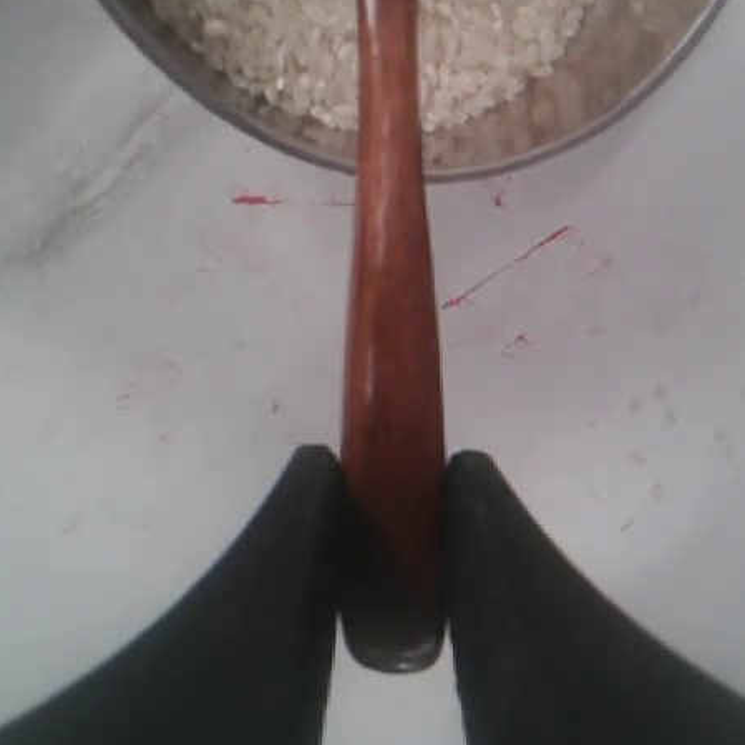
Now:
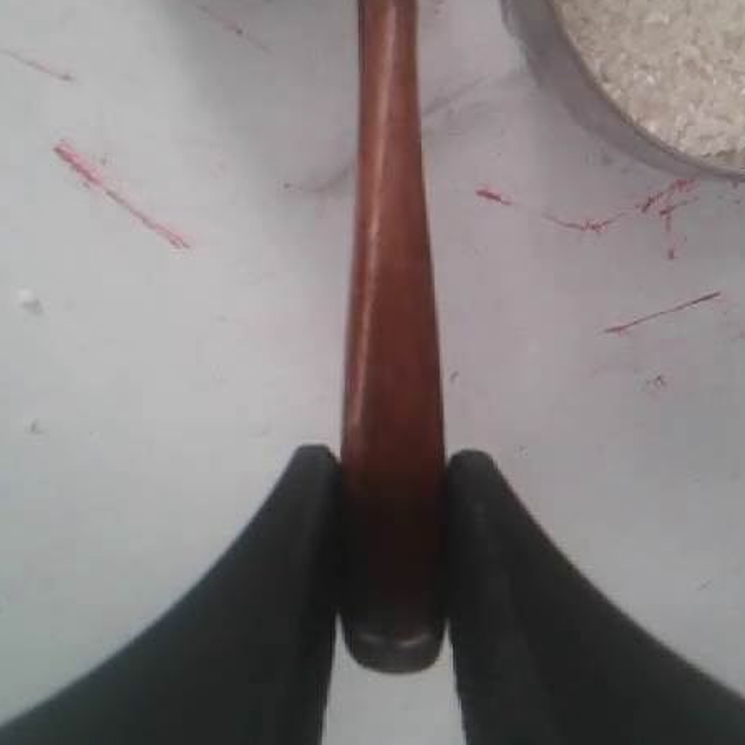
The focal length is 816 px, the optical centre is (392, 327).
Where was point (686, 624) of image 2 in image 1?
[610, 573]
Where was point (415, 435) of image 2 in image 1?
moved
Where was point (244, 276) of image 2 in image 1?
out of view
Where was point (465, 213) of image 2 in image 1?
[227, 229]
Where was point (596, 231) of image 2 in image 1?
hidden
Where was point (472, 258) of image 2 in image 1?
[253, 277]
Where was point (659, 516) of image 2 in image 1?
[555, 480]
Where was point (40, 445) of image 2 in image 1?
out of view
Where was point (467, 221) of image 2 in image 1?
[233, 237]
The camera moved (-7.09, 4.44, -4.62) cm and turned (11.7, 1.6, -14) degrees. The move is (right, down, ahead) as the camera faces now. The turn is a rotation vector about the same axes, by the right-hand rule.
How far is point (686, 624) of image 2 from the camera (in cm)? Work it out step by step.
Same point in image 1: (610, 573)
Lens distortion: small
With the camera's turn undone = (610, 573) rotated by (-11.7, -1.6, 14) degrees = (512, 815)
Shift in y = 815 − 624 = 191 px
Pixels from centre = 815 − 327 = 488 px
Depth = (focal length × move down − pixels from centre × move ahead) / shift = (816 × 4.44 − 488 × (-4.62)) / 191 = (3623.04 − (-2254.56)) / 191 = 5877.6 / 191 = 30.8 cm
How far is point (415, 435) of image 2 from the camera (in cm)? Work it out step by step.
Same point in image 1: it moved, so can't triangulate
Depth ≈ 10.7 cm
